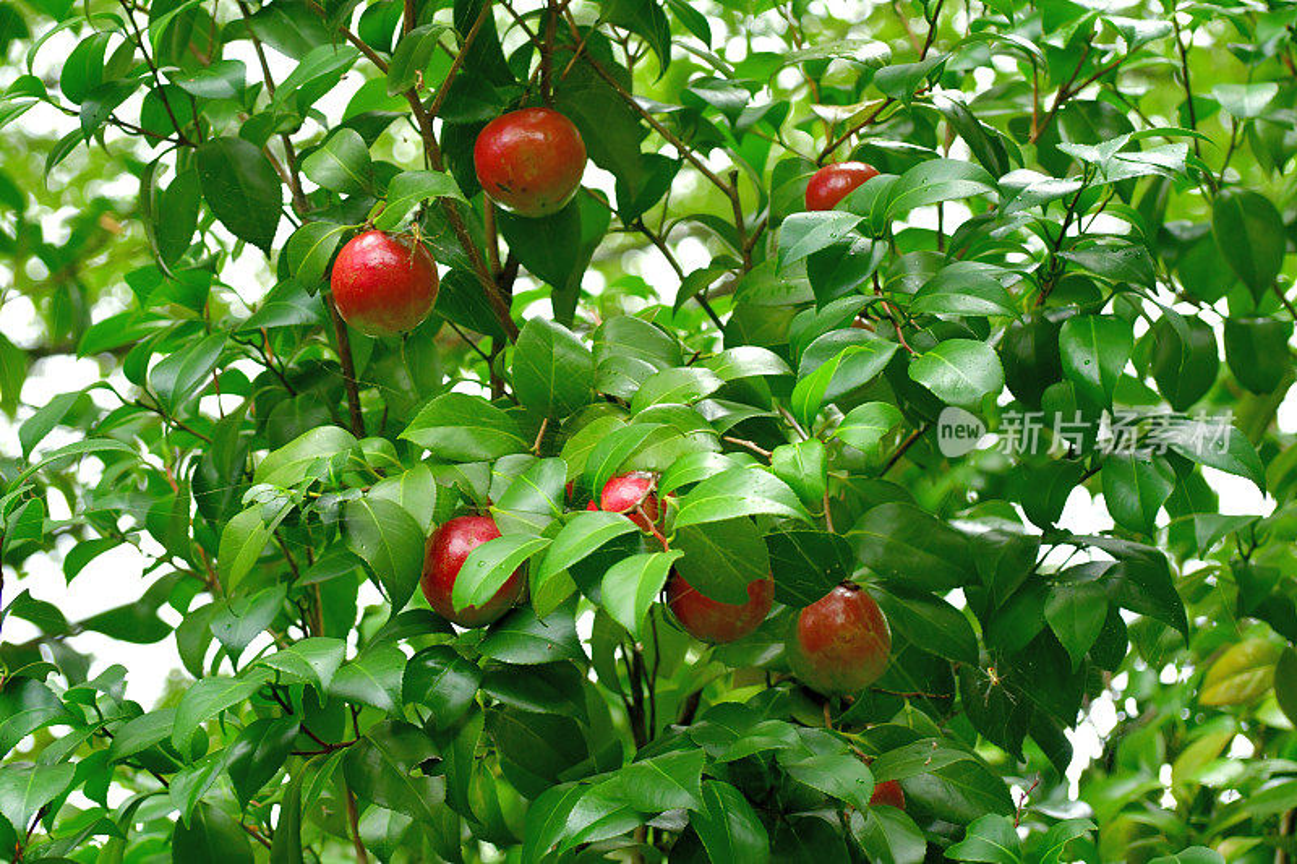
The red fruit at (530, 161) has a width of 7.0 cm.
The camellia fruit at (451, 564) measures 6.5 cm across.
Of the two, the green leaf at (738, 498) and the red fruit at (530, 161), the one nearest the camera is the green leaf.
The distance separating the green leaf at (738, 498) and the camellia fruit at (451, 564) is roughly 21.4 cm.
